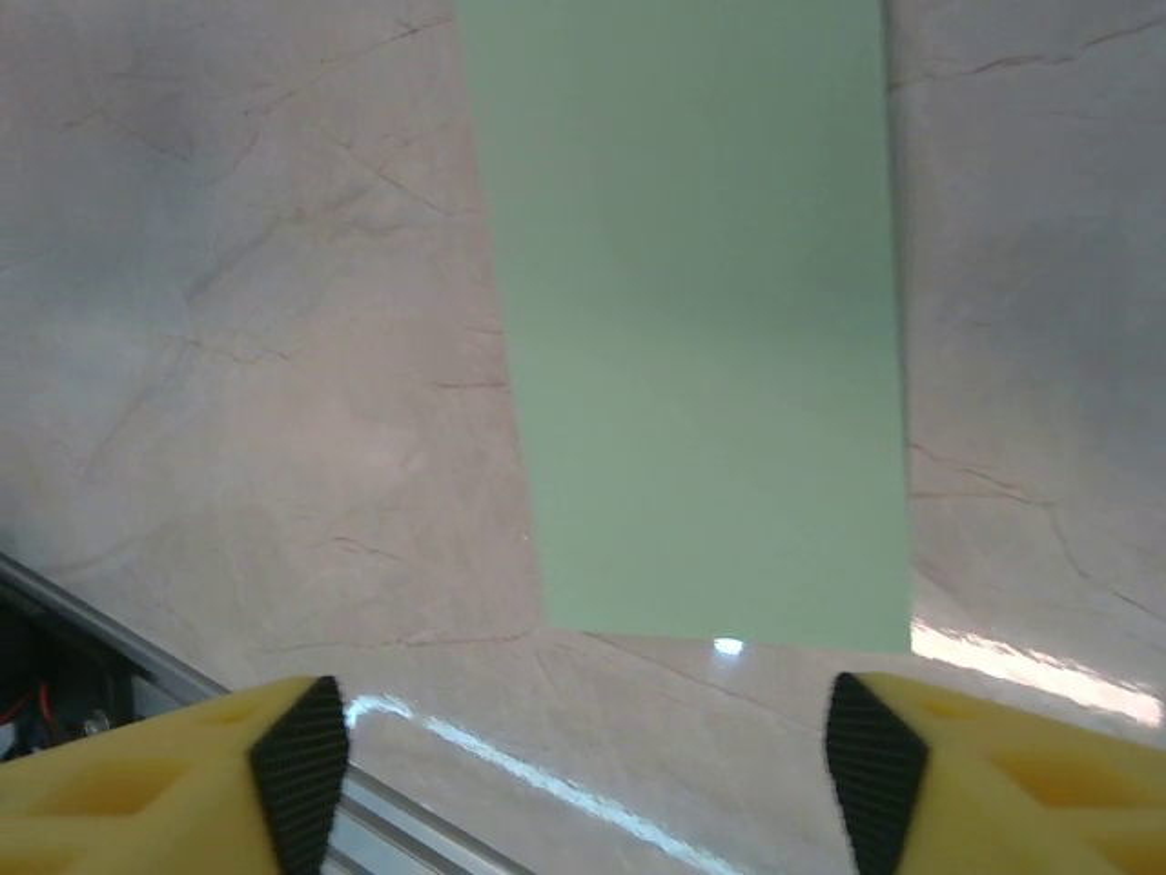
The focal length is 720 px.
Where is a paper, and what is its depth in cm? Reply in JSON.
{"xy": [682, 154], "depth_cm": 16.6}
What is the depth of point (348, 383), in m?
0.24
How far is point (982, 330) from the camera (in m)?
0.14
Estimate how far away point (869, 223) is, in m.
0.15
